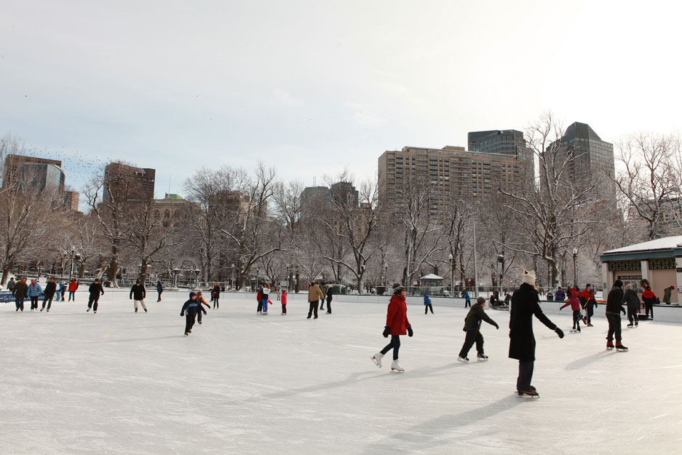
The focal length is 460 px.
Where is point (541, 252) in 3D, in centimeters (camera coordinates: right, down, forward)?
(1778, 219, 4094)

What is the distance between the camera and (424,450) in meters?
4.21

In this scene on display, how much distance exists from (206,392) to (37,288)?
2075 cm

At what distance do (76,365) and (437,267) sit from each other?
173 feet

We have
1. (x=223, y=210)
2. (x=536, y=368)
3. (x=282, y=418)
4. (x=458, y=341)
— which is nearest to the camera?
(x=282, y=418)

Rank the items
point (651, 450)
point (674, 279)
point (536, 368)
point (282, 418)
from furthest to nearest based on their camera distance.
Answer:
point (674, 279) → point (536, 368) → point (282, 418) → point (651, 450)

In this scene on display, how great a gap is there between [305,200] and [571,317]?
3440 cm

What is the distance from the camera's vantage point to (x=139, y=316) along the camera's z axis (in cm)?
1946

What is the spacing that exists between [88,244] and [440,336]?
5122 centimetres

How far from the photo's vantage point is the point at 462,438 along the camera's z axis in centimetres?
458

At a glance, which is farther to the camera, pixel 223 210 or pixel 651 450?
pixel 223 210

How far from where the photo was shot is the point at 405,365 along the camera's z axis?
8.88m

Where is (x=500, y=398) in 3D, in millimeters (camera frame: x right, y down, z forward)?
(2146, 2301, 6233)

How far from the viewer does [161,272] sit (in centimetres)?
7390

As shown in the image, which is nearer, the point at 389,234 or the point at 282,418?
the point at 282,418

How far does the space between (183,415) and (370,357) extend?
5226 mm

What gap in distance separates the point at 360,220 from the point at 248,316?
2859 centimetres

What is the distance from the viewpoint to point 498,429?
4.90 m

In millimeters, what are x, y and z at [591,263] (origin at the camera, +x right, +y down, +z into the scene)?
(31412, 4470, 57821)

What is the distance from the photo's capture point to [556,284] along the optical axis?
3557 cm

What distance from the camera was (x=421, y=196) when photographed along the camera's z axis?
45354 mm

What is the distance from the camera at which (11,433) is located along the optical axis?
452cm
